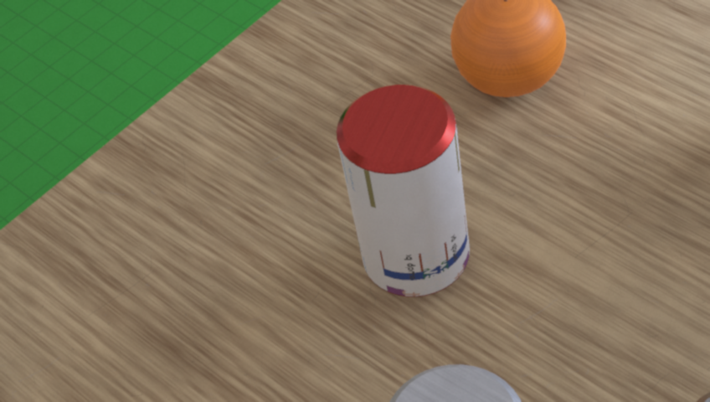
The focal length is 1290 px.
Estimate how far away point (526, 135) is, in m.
0.85
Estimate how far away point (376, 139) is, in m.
0.70
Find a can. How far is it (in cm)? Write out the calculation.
Location: (405, 188)
Edges: (349, 197), (462, 184)
Apparent size = sqrt((462 - 349)^2 + (197 - 184)^2) = 114 px
Actual size ≈ 6.4 cm
Distance = focal length * actual size / apparent size = 1290 * 6.4 / 114 = 72.4 cm
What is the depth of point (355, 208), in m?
0.74
